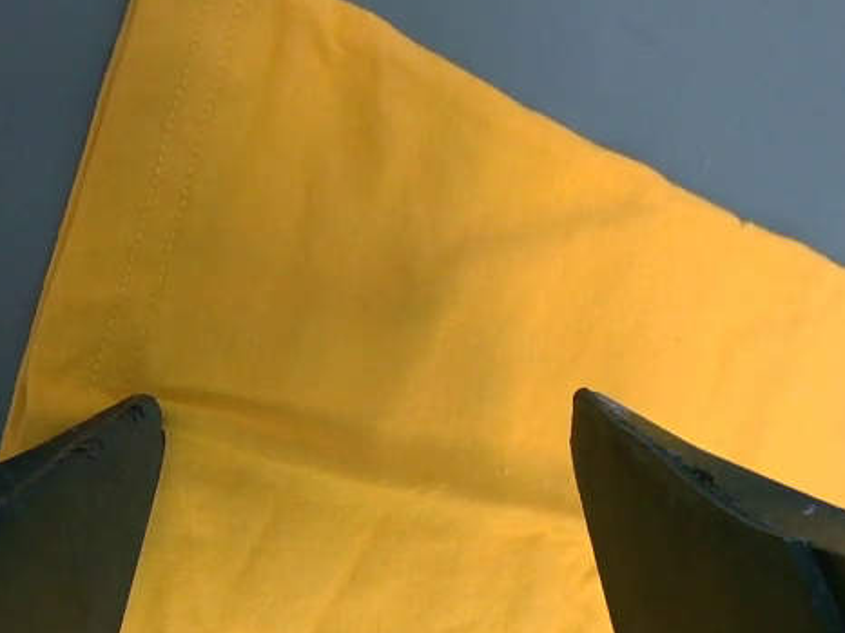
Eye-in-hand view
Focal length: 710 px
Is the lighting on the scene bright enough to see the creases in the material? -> Yes, the light is good enough to show the creases and soft shadows clearly.
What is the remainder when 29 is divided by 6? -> The remainder is 5.
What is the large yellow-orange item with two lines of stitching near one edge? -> It is a piece of fabric, possibly a garment.
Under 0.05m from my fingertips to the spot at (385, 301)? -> Yes
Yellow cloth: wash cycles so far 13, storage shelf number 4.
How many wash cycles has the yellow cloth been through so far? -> 13 wash cycles
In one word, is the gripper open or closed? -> Open
